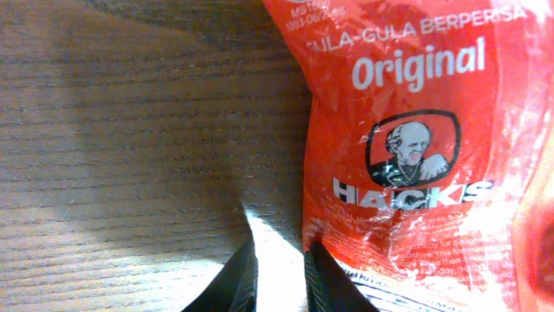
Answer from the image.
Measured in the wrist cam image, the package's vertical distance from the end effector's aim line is 6.2 cm up.
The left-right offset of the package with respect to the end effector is 3.4 cm right.
